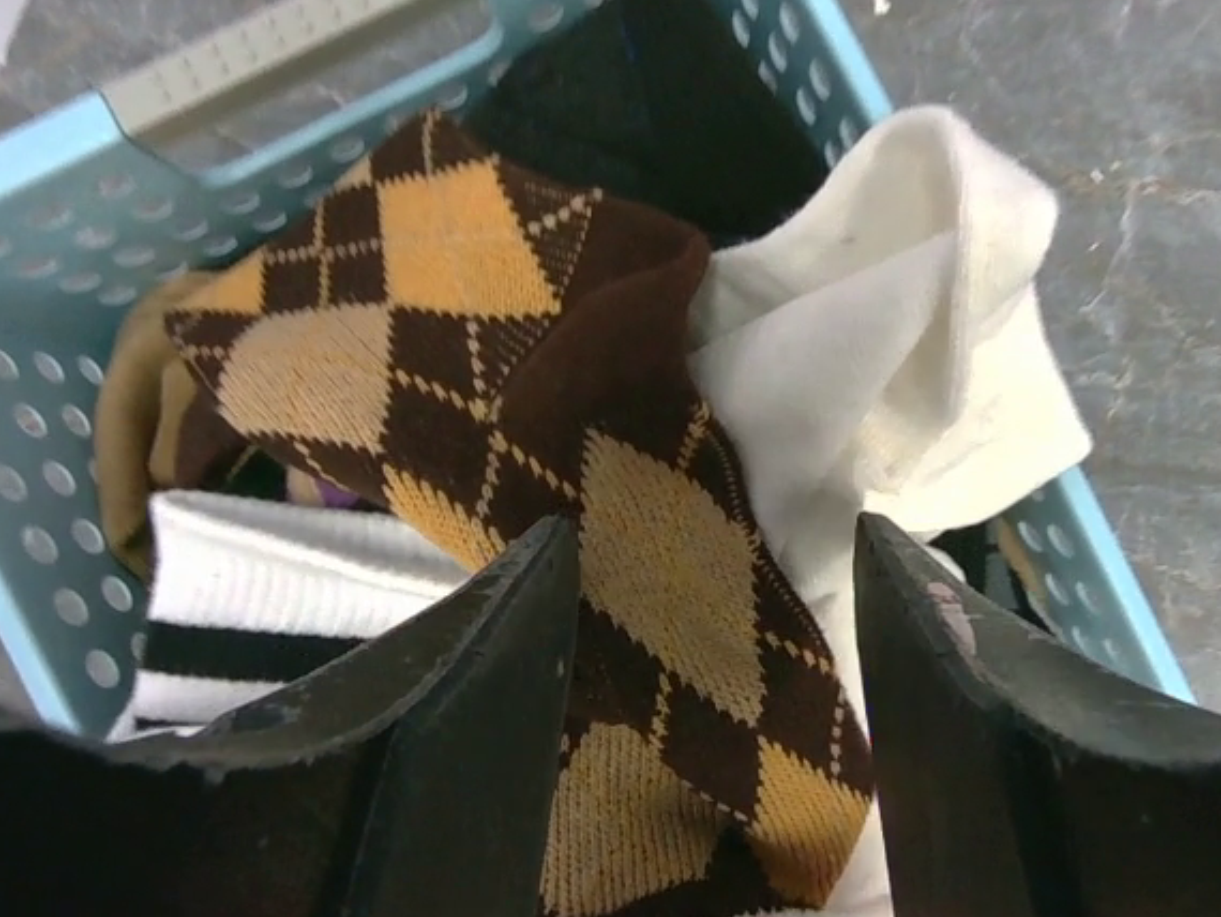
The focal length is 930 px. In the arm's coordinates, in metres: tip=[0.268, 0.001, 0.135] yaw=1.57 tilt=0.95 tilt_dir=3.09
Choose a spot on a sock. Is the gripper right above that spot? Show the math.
Sock: at (435, 346)
Where the gripper would land: (712, 537)
Gap right in the image ≈ -0.049 m
Gap up in the image ≈ 0.034 m
Image right, in the arm's axes = (cos(yaw), sin(yaw)) = (cos(1.57), sin(1.57)) = (0.001, 1.000)
Image up, in the arm's axes = (-sin(yaw), cos(yaw)) = (-1.000, 0.001)
Move = gap right · image right + gap up · image up = -0.049 · (0.001, 1.000) + 0.034 · (-1.000, 0.001) = (-0.034, -0.049) m
Goal = tip + move = (0.268, 0.001) + (-0.034, -0.049) = (0.234, -0.048) m
Distance to move = √((-0.034)² + (-0.049)²) = 0.060 m
Lined up (within 0.02 m)? 0.060 ≥ 0.02, so no
